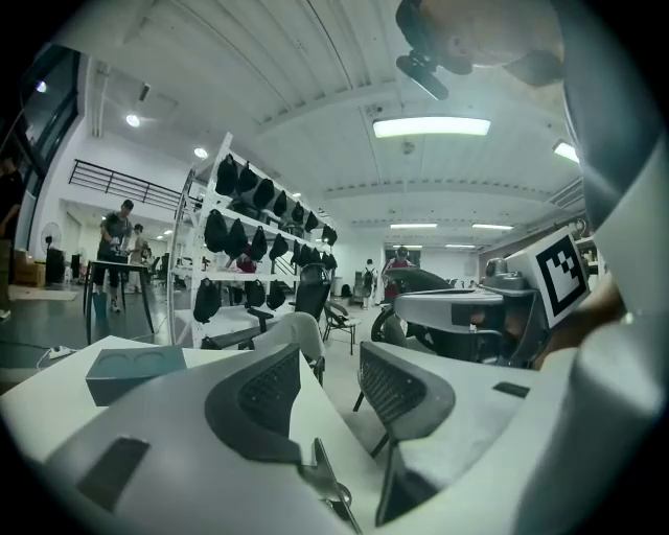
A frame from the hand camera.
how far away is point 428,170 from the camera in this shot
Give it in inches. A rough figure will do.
89 inches
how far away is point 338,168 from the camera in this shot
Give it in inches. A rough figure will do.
100 inches
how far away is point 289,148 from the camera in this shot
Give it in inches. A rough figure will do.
81 inches
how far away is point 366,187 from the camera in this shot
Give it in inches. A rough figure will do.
119 inches
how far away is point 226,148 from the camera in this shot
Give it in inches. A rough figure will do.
32 inches
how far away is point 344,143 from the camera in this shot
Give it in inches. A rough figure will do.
76 inches
